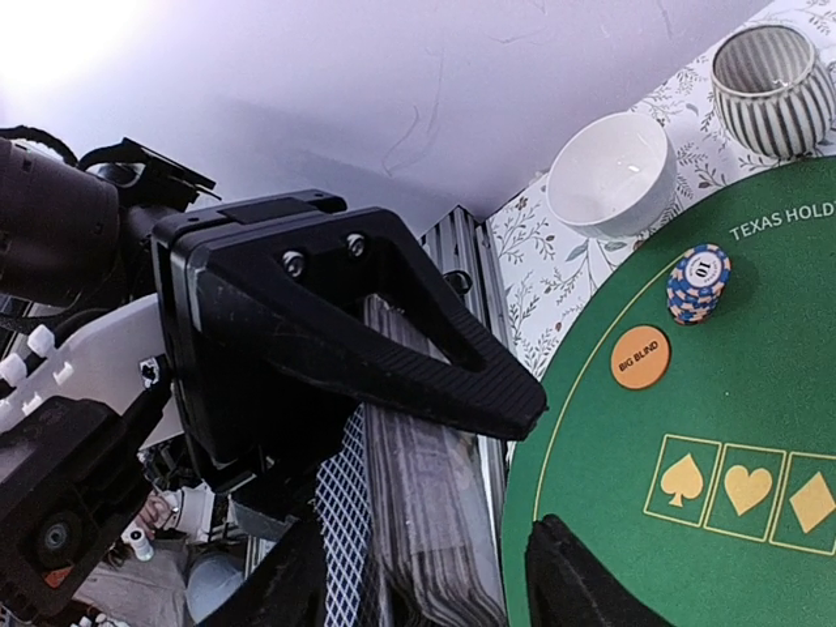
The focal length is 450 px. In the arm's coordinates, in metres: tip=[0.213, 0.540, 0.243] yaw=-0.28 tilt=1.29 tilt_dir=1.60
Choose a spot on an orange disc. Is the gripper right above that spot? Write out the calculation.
Orange disc: at (640, 359)
Where the gripper would land: (699, 554)
Gap right in the picture: about -0.001 m
Gap up in the picture: about 0.146 m
Picture right, in the arm's axes = (cos(yaw), sin(yaw)) = (cos(-0.28), sin(-0.28)) = (0.961, -0.276)
Picture up, in the arm's axes = (-sin(yaw), cos(yaw)) = (0.276, 0.961)
Move = gap right * picture right + gap up * picture up = -0.001 * (0.961, -0.276) + 0.146 * (0.276, 0.961) = (0.039, 0.141) m
New position = tip + move = (0.213, 0.540) + (0.039, 0.141) = (0.252, 0.681) m
Distance to move = sqrt(0.039^2 + 0.141^2) = 0.146 m
Lined up (within 0.02 m)? 0.146 >= 0.02, so no
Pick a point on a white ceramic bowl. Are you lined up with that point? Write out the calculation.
White ceramic bowl: at (610, 183)
Where the gripper would land: (699, 554)
Gap right in the picture: about 0.044 m (as if seen from straight overhead; perspective puts the point's pixel left of the landing spot)
Gap up in the picture: about 0.299 m
Picture right, in the arm's axes = (cos(yaw), sin(yaw)) = (cos(-0.28), sin(-0.28)) = (0.961, -0.276)
Picture up, in the arm's axes = (-sin(yaw), cos(yaw)) = (0.276, 0.961)
Move = gap right * picture right + gap up * picture up = 0.044 * (0.961, -0.276) + 0.299 * (0.276, 0.961) = (0.125, 0.275) m
New position = tip + move = (0.213, 0.540) + (0.125, 0.275) = (0.338, 0.815) m
Distance to move = sqrt(0.125^2 + 0.275^2) = 0.302 m
Lined up (within 0.02 m)? 0.302 >= 0.02, so no
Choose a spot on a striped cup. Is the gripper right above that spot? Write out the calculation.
Striped cup: at (764, 114)
Where the gripper would land: (699, 554)
Gap right in the picture: about 0.177 m
Gap up in the picture: about 0.220 m
Picture right, in the arm's axes = (cos(yaw), sin(yaw)) = (cos(-0.28), sin(-0.28)) = (0.961, -0.276)
Picture up, in the arm's axes = (-sin(yaw), cos(yaw)) = (0.276, 0.961)
Move = gap right * picture right + gap up * picture up = 0.177 * (0.961, -0.276) + 0.220 * (0.276, 0.961) = (0.231, 0.163) m
New position = tip + move = (0.213, 0.540) + (0.231, 0.163) = (0.444, 0.703) m
Distance to move = sqrt(0.231^2 + 0.163^2) = 0.283 m
Lined up (within 0.02 m)? 0.283 >= 0.02, so no
